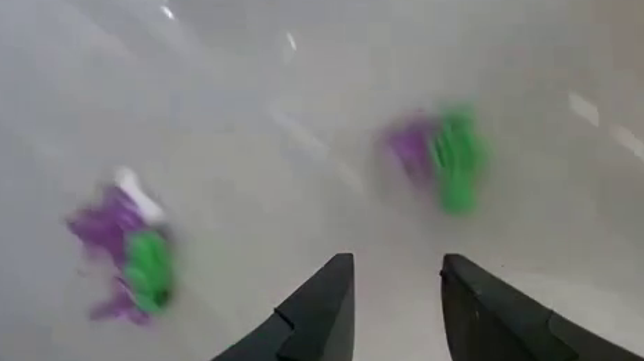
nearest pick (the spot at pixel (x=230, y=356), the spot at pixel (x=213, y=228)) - The spot at pixel (x=230, y=356)
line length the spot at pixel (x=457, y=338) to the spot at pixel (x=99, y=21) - 187 mm
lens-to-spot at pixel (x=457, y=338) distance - 90 mm
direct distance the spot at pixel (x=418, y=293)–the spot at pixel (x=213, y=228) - 85 mm
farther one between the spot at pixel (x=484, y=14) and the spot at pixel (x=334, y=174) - The spot at pixel (x=334, y=174)
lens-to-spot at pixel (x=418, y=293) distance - 155 mm
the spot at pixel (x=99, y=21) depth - 196 mm
